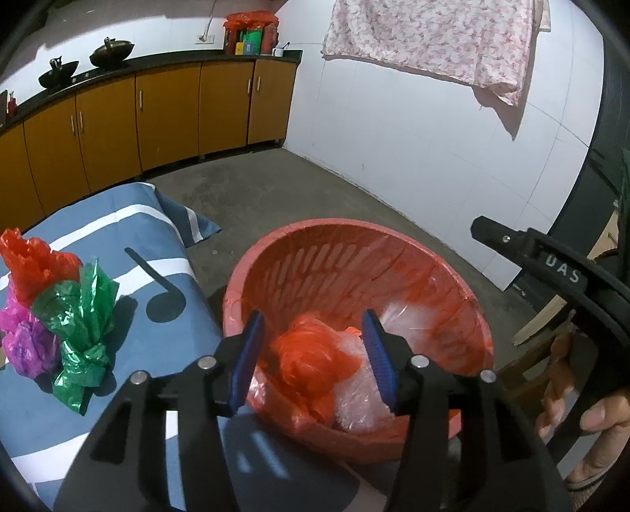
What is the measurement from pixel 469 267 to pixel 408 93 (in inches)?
39.28

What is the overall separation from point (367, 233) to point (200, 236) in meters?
0.430

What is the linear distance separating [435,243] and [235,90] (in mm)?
1570

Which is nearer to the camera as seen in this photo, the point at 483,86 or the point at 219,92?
the point at 483,86

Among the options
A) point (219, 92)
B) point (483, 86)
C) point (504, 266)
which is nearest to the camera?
point (483, 86)

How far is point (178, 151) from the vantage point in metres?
1.278

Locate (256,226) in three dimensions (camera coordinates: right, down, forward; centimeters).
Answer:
(-26.4, -14.4, 108.3)

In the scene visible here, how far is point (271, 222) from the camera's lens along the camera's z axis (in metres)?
1.118

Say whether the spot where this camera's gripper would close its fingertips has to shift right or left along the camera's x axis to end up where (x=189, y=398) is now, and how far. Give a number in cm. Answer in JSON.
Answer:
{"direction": "left", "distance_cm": 3.6}

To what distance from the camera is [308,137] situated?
1657 mm

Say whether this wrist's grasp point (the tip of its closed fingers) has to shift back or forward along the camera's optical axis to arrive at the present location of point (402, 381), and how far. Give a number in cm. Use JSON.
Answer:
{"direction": "back", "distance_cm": 6.2}

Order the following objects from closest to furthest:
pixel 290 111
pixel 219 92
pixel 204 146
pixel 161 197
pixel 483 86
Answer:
pixel 161 197
pixel 483 86
pixel 219 92
pixel 204 146
pixel 290 111

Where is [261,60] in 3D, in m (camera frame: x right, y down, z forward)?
(-0.358, -1.325, 1.204)

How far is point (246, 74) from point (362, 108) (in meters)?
0.803

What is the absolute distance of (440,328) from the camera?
0.282 meters

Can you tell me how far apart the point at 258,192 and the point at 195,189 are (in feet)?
1.213

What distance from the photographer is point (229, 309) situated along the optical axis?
0.589ft

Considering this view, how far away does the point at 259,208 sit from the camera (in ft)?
3.886

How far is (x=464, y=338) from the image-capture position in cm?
23.6

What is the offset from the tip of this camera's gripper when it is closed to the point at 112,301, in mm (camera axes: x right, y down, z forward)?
(-155, -1, 6)

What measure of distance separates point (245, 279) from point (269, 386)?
9.7cm

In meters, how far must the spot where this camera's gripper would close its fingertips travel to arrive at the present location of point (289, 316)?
0.217

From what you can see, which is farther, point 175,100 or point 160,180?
point 160,180

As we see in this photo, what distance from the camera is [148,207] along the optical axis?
0.274 meters

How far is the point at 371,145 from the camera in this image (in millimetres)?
1324

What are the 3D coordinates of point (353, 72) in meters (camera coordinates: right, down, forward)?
(0.239, -1.133, 1.155)

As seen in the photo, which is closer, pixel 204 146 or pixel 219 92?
pixel 219 92
